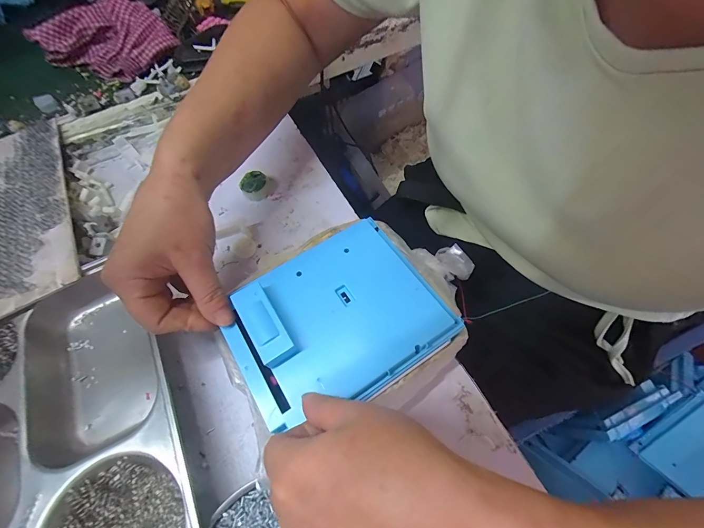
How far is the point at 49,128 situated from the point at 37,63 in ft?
0.808

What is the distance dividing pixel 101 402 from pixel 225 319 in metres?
0.151

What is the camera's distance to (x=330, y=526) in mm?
140

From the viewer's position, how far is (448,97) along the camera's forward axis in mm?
232

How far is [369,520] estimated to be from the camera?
131 millimetres

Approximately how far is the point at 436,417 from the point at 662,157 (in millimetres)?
224

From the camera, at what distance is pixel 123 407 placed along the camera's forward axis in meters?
0.283

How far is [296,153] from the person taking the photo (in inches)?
16.48

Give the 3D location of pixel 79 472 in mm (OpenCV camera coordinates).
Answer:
(-192, 147, 231)

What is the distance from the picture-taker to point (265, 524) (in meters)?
0.229

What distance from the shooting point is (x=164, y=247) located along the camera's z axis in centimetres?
22.1

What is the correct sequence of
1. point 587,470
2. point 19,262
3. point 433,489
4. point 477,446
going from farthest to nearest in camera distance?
point 587,470, point 19,262, point 477,446, point 433,489

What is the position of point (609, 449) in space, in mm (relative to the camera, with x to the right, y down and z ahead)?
(407, 294, 518)

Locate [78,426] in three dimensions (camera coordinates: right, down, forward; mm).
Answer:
(-231, 137, 276)

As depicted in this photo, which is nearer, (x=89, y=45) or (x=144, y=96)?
(x=144, y=96)

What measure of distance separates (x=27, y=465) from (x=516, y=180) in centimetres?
39.5

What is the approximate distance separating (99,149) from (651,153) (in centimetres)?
57.3

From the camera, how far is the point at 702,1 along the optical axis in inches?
5.57

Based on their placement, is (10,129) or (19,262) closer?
(19,262)

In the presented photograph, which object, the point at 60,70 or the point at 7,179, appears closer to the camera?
the point at 7,179

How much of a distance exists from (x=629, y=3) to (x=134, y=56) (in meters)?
0.607

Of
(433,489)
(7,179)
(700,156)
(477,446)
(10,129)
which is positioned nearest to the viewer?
(433,489)

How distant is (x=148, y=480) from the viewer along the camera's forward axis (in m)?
0.237
